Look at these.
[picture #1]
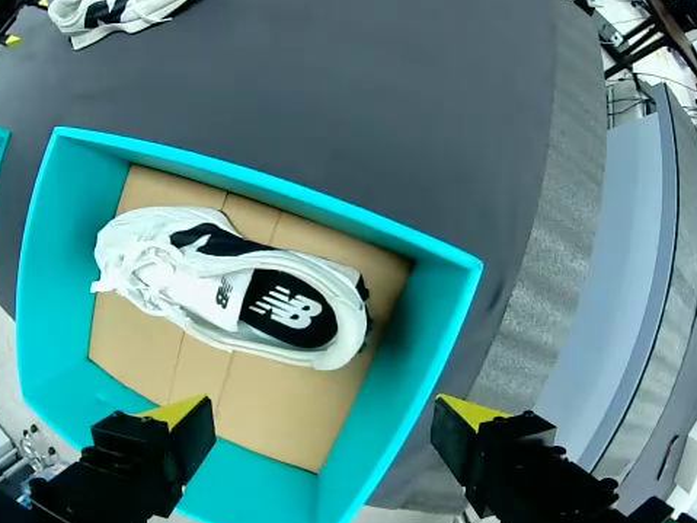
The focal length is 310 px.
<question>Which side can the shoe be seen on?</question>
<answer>left</answer>
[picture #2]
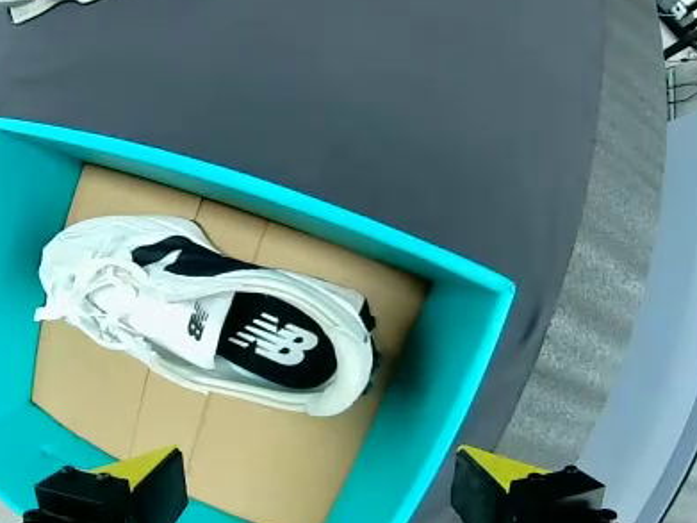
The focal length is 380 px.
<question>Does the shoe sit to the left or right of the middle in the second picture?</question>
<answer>left</answer>
